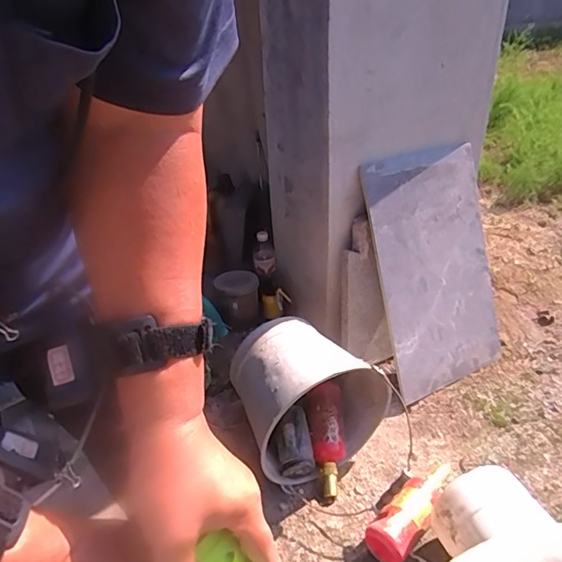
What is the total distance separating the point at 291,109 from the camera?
3.614ft

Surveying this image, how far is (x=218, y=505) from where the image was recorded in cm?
31.0

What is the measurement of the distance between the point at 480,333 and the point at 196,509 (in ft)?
3.668

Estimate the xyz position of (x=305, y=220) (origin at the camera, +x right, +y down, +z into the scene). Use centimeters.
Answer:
(6.1, -15.2, 120.2)

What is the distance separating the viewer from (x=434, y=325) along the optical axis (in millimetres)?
1201

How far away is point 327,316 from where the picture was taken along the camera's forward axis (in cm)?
123.9

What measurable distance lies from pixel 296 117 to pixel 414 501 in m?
0.842

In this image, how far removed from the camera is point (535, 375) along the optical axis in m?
1.235

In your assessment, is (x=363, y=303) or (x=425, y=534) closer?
(x=425, y=534)

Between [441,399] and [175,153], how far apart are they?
1059 mm

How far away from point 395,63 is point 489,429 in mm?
842

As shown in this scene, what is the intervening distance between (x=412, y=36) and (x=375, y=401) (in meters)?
0.796

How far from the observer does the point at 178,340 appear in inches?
12.54

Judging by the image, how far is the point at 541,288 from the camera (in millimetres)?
1559

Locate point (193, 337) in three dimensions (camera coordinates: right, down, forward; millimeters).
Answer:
(-60, 38, 325)

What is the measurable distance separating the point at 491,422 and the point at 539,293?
2.047 feet

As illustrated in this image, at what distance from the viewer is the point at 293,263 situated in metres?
1.318

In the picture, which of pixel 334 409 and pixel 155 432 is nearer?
pixel 155 432

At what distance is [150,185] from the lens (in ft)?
1.021

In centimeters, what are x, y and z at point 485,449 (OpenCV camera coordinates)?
(45.2, 37.1, 105.5)

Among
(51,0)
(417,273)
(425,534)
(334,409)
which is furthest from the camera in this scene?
(417,273)

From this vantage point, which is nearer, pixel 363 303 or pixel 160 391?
pixel 160 391

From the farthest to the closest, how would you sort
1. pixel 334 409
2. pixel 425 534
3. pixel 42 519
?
pixel 334 409
pixel 425 534
pixel 42 519
